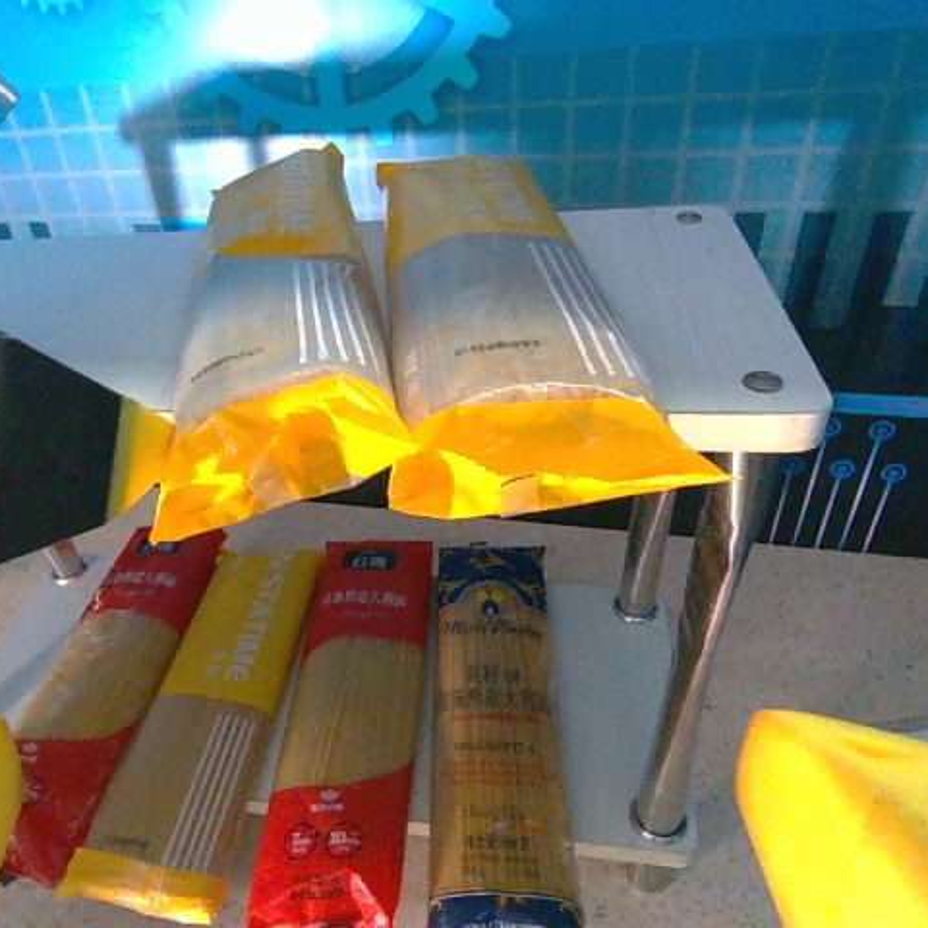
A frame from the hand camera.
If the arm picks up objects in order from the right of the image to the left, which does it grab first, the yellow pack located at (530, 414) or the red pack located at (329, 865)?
The yellow pack
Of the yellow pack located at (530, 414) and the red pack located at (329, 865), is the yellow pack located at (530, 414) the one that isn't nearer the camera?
No
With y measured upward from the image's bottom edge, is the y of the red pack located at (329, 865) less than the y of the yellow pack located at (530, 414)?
Yes
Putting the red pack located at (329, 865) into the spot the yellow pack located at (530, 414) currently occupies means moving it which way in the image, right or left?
Right
